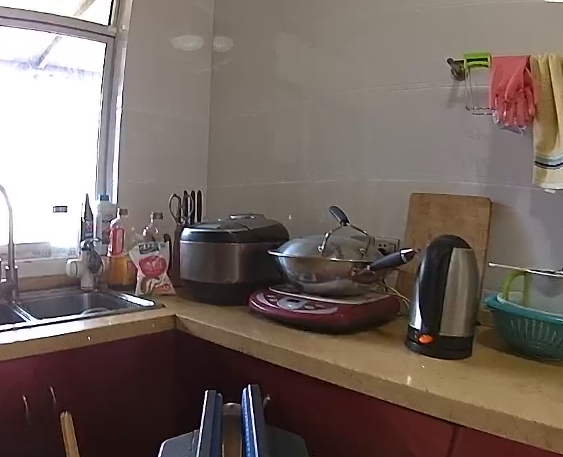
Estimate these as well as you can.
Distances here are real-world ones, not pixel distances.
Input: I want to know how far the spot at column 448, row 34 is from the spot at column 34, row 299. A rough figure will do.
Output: 1495 millimeters
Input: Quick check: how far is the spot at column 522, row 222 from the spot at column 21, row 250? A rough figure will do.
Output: 1578 millimeters
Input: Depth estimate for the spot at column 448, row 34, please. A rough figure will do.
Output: 1075 millimeters
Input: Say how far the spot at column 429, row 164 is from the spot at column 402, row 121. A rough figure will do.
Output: 164 millimeters
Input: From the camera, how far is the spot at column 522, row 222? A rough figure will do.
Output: 950 millimeters
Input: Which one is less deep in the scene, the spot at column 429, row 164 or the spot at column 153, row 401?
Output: the spot at column 153, row 401
